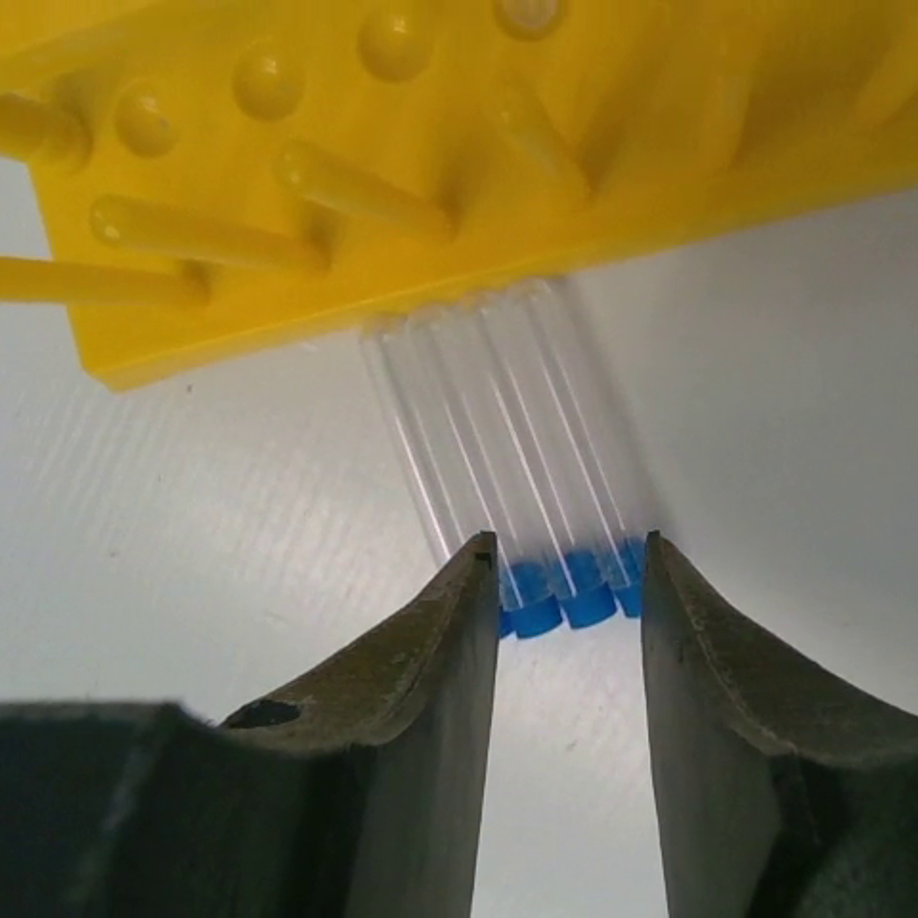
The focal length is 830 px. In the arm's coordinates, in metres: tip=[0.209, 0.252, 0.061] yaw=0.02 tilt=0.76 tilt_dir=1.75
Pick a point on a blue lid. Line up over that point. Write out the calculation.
Blue lid: at (591, 607)
Spot straight below the gripper: (605, 496)
Error right in the picture ≈ -0.003 m
Error up in the picture ≈ -0.027 m
Picture right, in the arm's axes = (cos(yaw), sin(yaw)) = (cos(0.02), sin(0.02)) = (1.000, 0.020)
Picture up, in the arm's axes = (-sin(yaw), cos(yaw)) = (-0.020, 1.000)
Move = error right × picture right + error up × picture up = -0.003 × (1.000, 0.020) + (-0.027) × (-0.020, 1.000) = (-0.002, -0.027) m
Target = tip + move = (0.209, 0.252) + (-0.002, -0.027) = (0.207, 0.225) m
Distance to move = √((-0.002)² + (-0.027)²) = 0.027 m
Lined up before the move (within 0.02 m)? 0.027 ≥ 0.02, so no
